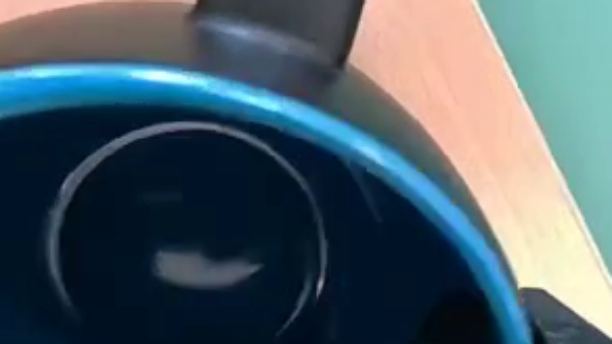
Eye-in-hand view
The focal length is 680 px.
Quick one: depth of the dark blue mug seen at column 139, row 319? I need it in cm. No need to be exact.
15cm.

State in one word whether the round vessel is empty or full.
Empty

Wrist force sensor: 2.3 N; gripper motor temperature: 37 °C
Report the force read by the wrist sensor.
2.3 N

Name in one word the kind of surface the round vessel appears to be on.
Table

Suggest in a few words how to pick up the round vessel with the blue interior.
Grip it by the handle

